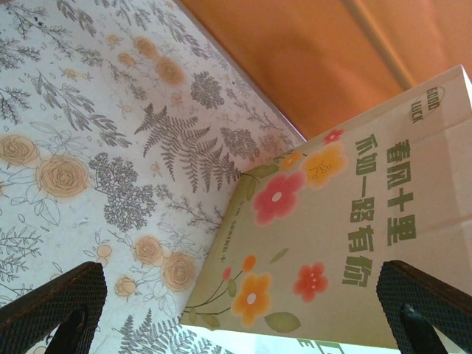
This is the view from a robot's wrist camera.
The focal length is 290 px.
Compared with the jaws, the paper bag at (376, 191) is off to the right.
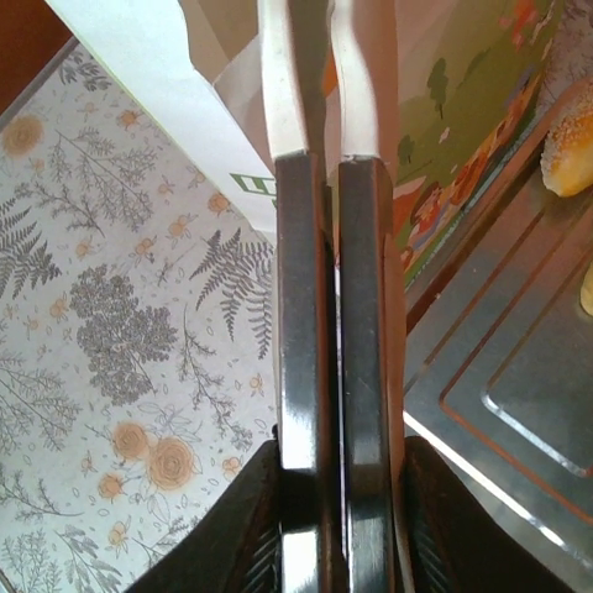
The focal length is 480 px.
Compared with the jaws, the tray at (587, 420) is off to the right.
